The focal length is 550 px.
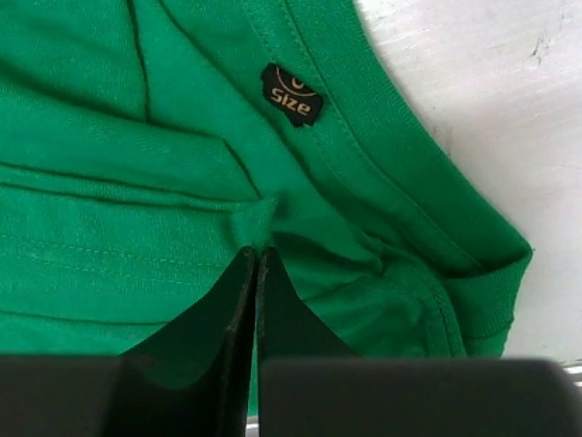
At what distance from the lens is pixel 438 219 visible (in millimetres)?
154

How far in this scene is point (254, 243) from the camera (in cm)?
15.7

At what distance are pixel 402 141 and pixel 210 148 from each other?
2.02 inches

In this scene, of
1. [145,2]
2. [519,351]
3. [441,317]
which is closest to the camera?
[145,2]

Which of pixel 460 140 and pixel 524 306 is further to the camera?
pixel 524 306

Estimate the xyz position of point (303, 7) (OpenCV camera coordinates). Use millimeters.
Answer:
(3, -50, 130)

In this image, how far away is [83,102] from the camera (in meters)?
0.150

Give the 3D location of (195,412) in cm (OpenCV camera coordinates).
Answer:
(-0.8, 1.6, 4.6)

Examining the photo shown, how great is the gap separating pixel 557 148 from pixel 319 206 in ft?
0.215

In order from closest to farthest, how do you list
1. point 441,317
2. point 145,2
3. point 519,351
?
point 145,2 → point 441,317 → point 519,351

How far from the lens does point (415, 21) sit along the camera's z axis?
0.135 m

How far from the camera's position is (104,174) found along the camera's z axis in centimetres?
15.7

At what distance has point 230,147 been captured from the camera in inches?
5.94

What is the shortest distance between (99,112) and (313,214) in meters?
0.066

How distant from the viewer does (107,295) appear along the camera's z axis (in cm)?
17.7

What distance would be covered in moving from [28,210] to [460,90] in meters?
0.129

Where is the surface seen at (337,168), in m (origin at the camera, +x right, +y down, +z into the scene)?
(0.012, -0.013, 0.148)

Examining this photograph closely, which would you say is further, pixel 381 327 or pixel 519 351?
pixel 519 351

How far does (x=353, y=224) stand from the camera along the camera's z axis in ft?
0.509

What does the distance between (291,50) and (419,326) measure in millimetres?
86

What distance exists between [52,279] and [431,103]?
127 mm

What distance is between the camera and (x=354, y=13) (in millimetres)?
131

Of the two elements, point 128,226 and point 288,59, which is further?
point 128,226
